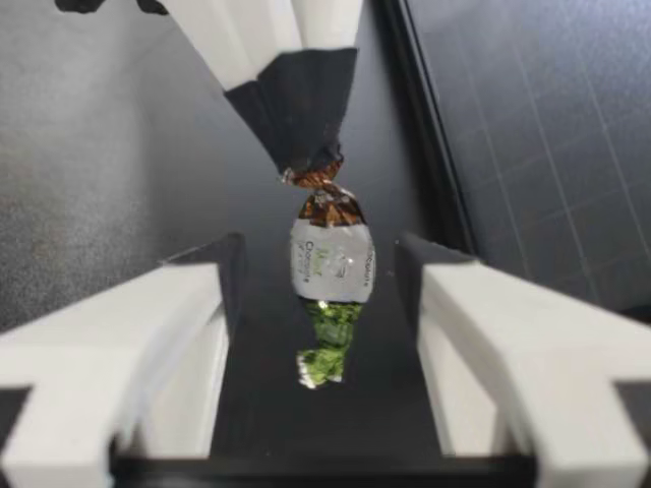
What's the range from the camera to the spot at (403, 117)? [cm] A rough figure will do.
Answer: 57 cm
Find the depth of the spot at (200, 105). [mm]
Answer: 416 mm
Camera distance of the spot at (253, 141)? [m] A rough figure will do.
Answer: 0.44 m
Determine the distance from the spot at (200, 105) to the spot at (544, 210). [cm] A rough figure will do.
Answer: 33 cm
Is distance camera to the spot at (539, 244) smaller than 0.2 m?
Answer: no
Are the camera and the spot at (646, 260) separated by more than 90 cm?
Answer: no
